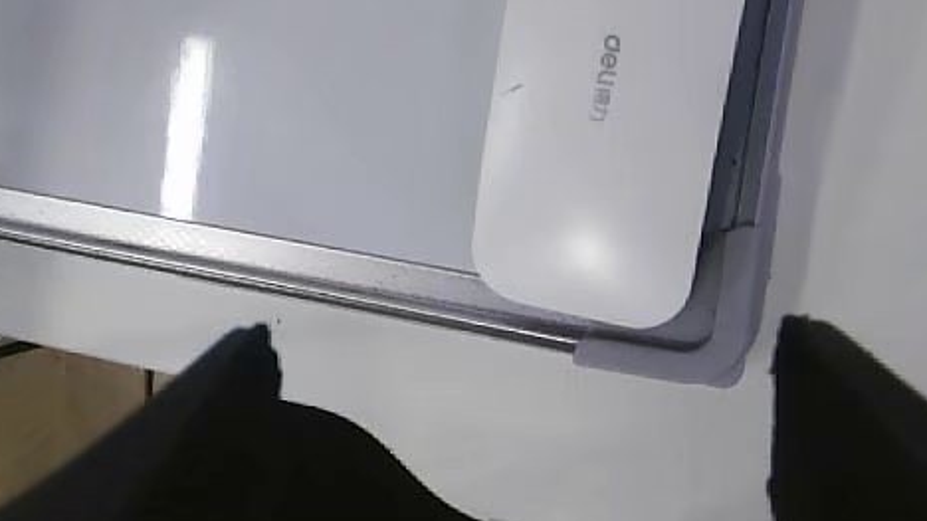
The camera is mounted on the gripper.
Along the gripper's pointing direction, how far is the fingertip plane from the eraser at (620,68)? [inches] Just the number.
5.6

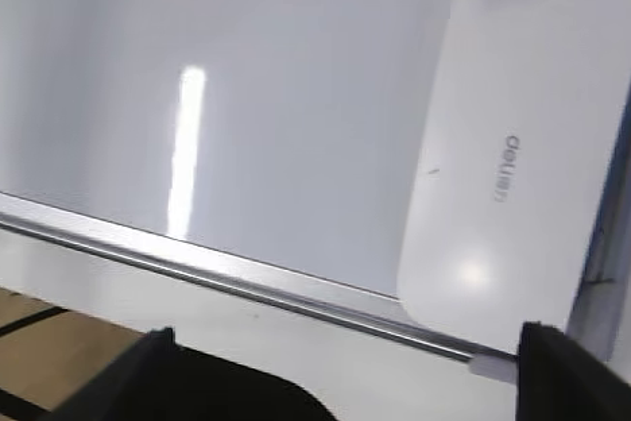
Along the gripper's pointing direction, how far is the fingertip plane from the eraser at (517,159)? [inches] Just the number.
4.4

